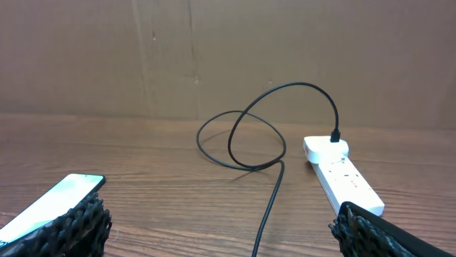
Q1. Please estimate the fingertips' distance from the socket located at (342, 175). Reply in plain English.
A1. Estimated at 337 millimeters.

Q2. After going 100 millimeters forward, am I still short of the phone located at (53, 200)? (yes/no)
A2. Yes

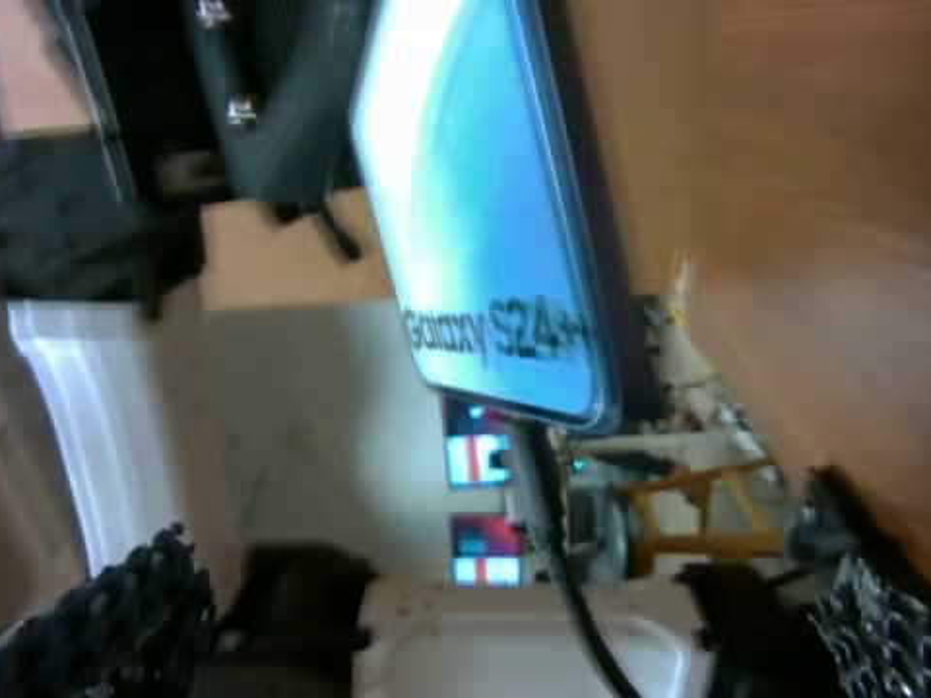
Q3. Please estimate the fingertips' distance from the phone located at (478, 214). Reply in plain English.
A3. Estimated at 55 millimeters.

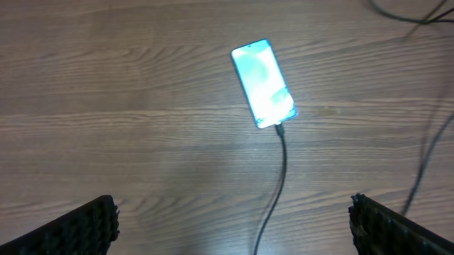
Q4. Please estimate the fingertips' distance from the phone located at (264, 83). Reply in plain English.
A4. Estimated at 353 millimeters.

